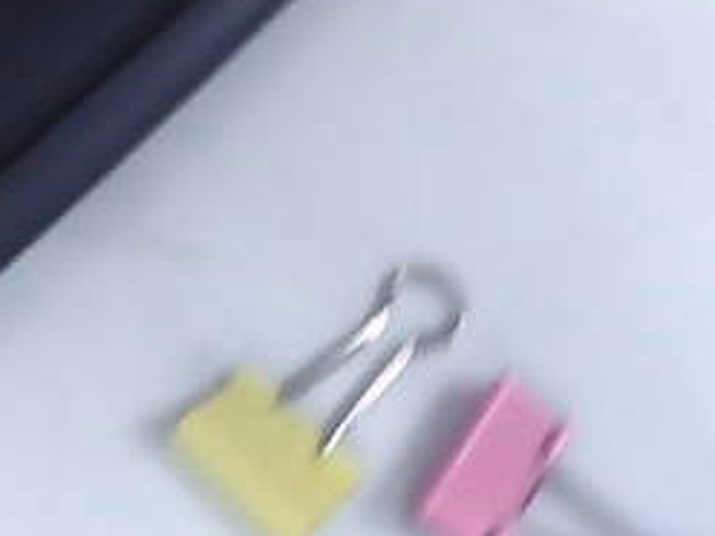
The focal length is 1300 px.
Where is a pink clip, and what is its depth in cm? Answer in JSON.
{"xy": [491, 474], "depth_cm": 19.6}
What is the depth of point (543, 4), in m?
0.232
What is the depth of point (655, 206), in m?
0.220
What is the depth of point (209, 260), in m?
0.208
